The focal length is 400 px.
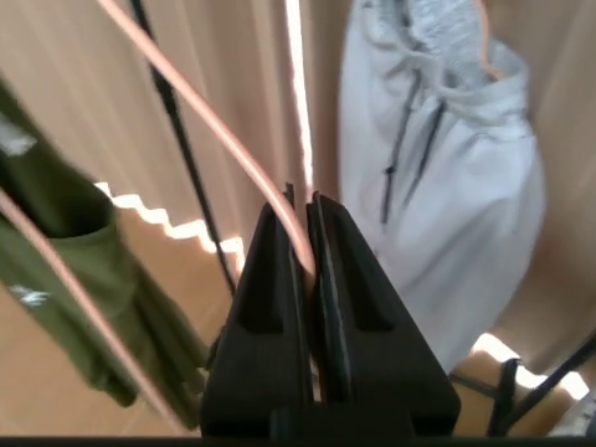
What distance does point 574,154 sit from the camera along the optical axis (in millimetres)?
614

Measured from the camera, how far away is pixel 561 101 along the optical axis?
0.564 m

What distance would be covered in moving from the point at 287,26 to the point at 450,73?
0.375 m

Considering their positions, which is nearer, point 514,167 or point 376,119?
point 514,167

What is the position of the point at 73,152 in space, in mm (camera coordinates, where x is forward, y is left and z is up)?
(1296, 752, 239)

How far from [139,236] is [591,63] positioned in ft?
4.615

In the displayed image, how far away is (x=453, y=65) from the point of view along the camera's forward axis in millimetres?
355

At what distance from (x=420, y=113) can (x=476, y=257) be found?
5.77 inches

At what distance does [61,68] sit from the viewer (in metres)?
0.977

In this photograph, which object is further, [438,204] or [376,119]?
[376,119]

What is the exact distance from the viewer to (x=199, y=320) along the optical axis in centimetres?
127.7

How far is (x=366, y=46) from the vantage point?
51.0cm

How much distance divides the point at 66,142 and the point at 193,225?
49.3 centimetres

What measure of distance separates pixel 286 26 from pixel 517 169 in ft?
1.567

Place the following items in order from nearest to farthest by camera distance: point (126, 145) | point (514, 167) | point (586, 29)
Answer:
point (514, 167) → point (586, 29) → point (126, 145)

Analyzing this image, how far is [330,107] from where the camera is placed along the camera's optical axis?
74.3cm

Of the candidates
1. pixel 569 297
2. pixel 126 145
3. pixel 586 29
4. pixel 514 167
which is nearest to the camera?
pixel 514 167

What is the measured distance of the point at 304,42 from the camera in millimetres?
654

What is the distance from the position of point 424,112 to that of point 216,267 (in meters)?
1.111

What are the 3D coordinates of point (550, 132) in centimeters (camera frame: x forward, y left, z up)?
(60.1, -36.7, 13.3)

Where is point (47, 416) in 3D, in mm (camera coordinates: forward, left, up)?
(1106, 727, -562)

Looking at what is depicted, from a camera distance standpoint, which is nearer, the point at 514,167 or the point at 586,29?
the point at 514,167

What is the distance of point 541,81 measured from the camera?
554mm
